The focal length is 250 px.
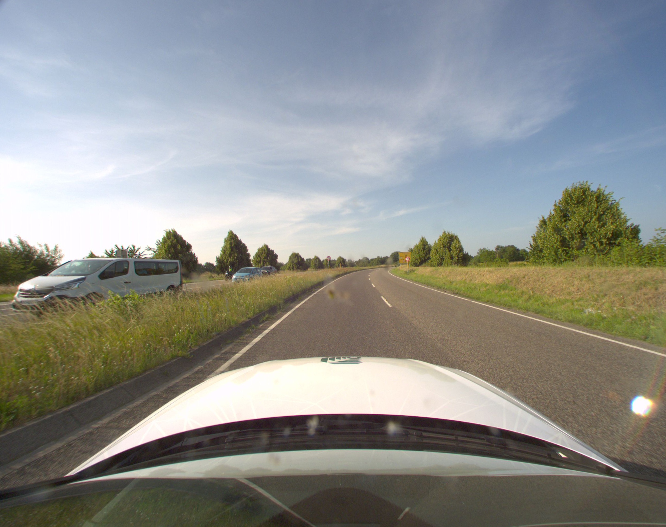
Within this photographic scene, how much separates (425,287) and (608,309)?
34.2 ft

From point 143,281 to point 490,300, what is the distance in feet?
47.2

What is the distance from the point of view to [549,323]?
6528mm

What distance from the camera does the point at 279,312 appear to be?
827 cm

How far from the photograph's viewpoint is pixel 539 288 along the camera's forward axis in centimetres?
1044

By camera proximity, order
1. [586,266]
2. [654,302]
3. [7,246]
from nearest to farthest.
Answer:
1. [654,302]
2. [586,266]
3. [7,246]

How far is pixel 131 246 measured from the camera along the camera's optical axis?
150ft

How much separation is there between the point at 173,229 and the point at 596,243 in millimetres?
46709

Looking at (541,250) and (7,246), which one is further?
(7,246)

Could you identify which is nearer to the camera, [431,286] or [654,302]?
[654,302]

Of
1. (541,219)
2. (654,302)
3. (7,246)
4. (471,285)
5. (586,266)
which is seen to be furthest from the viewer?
(7,246)

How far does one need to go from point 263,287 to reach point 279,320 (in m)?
4.62

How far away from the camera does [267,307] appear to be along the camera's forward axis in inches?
334

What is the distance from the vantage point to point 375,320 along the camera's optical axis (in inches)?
277

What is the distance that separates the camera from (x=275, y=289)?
1155 centimetres

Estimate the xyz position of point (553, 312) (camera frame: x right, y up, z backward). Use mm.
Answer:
(6461, -1494, -7472)

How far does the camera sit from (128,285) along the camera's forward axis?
31.3ft

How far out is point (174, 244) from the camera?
36.2 meters

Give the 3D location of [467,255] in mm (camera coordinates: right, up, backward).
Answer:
(16192, 794, -31141)

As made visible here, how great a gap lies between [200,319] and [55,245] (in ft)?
163

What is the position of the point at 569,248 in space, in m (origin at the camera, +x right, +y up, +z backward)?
(14.06, 0.78, -15.10)

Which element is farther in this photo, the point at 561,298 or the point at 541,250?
the point at 541,250

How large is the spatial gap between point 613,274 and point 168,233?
45.0 meters
